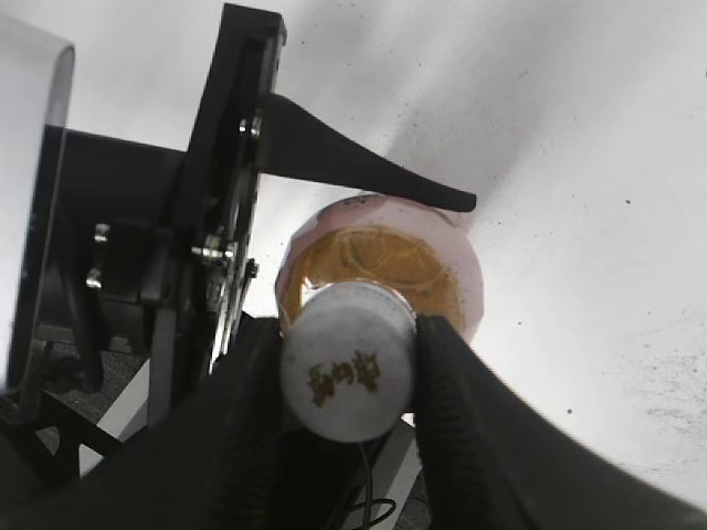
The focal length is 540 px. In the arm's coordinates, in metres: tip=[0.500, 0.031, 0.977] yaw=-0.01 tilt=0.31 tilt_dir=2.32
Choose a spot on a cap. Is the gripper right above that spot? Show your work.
Cap: at (347, 374)
Going straight down, the gripper lands at: (350, 358)
Error right in the image ≈ 0.003 m
Error up in the image ≈ 0.002 m
Image right, in the arm's axes = (cos(yaw), sin(yaw)) = (cos(-0.01), sin(-0.01)) = (1.000, -0.010)
Image up, in the arm's axes = (-sin(yaw), cos(yaw)) = (0.010, 1.000)
Move = error right × image right + error up × image up = 0.003 × (1.000, -0.010) + 0.002 × (0.010, 1.000) = (0.003, 0.002) m
New position = tip + move = (0.500, 0.031) + (0.003, 0.002) = (0.503, 0.033) m
Length of the move = √(0.003² + 0.002²) = 0.004 m
Lined up (within 0.02 m)? 0.004 < 0.02, so yes
